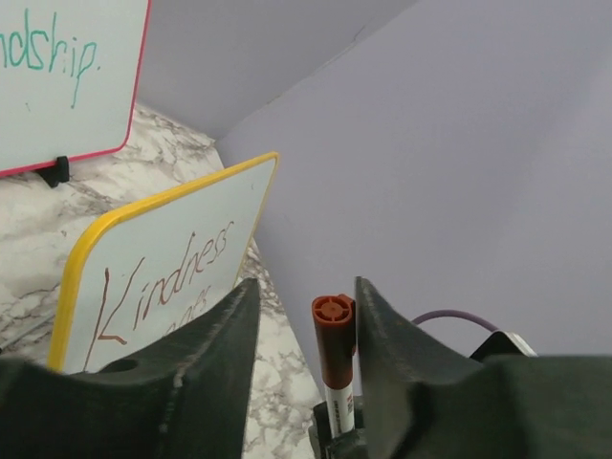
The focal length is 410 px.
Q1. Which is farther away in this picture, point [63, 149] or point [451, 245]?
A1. point [451, 245]

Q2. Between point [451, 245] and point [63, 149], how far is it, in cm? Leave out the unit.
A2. 64.0

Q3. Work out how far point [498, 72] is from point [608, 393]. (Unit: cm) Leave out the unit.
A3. 86.8

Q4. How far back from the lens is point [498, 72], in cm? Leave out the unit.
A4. 76.6

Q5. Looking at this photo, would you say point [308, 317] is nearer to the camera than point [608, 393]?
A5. No

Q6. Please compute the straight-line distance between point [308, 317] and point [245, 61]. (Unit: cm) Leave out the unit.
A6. 53.3

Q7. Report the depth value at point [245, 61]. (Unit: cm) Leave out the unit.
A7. 81.2

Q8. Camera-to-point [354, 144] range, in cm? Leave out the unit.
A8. 87.5

